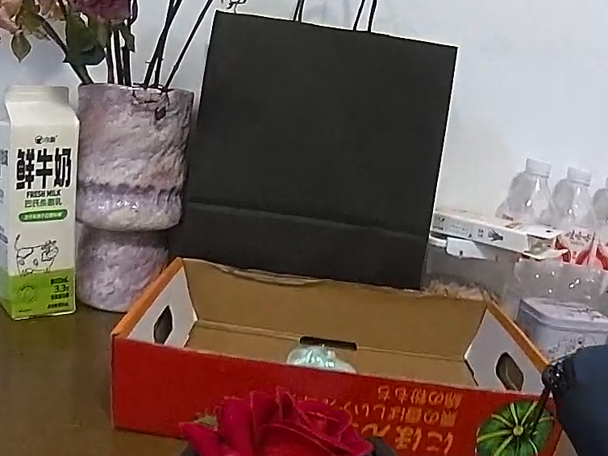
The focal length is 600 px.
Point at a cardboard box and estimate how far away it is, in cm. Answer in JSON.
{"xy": [210, 333], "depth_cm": 60.1}
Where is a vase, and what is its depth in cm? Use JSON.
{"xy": [134, 133], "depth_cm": 56.3}
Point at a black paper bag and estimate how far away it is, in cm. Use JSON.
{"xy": [314, 158], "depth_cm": 59.2}
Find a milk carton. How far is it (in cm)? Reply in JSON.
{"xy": [35, 148], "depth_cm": 52.8}
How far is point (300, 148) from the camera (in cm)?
59.0
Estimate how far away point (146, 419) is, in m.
0.41
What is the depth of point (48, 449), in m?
0.38
